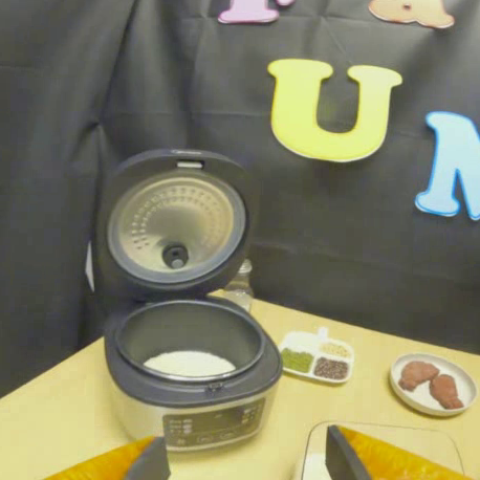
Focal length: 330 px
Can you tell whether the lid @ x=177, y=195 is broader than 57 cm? No
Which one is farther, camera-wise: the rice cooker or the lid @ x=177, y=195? rice cooker
